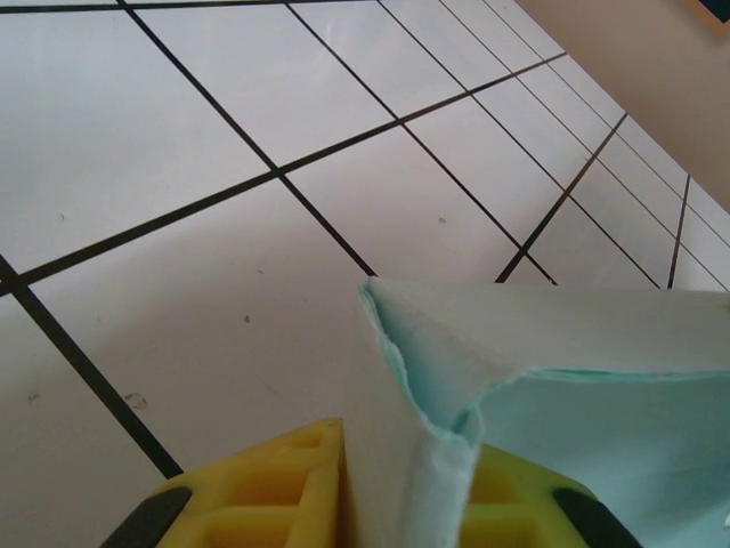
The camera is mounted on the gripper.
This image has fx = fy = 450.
So how far away from us is point column 567, row 41 in this picture in centimeters? Roughly is fine.
Answer: 57 centimeters
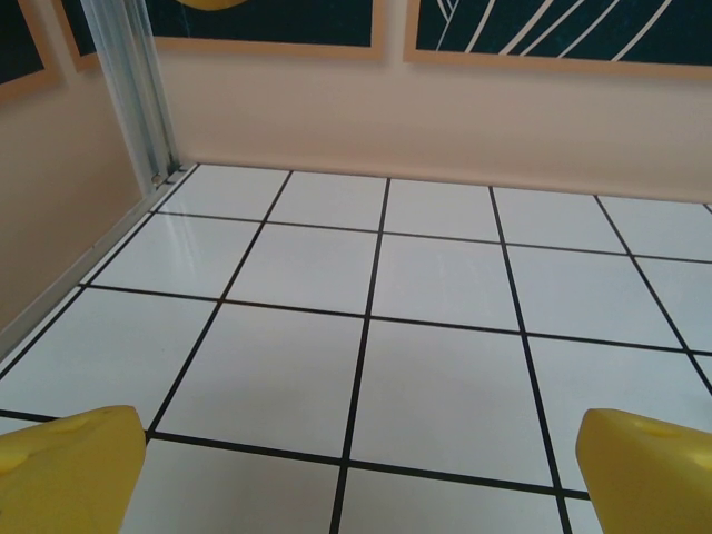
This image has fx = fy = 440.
So how far away from us is point column 450, row 473 in this picture in centimeters? Roughly is fine.
Answer: 21 centimeters
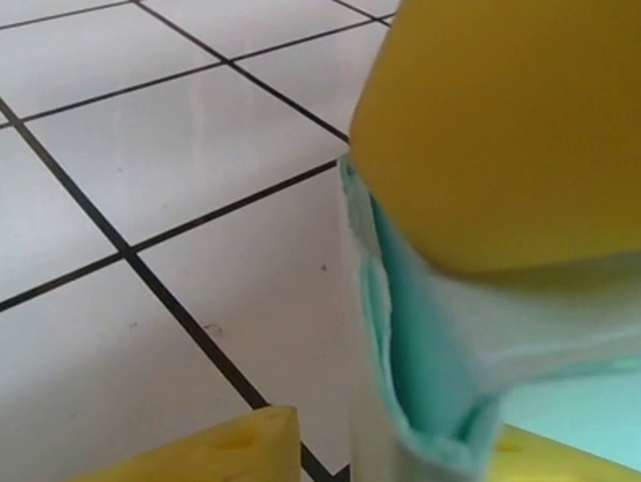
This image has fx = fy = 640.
So how far away from us is point column 367, row 46 in this picture in centimeters? Roughly is fine.
Answer: 33 centimeters
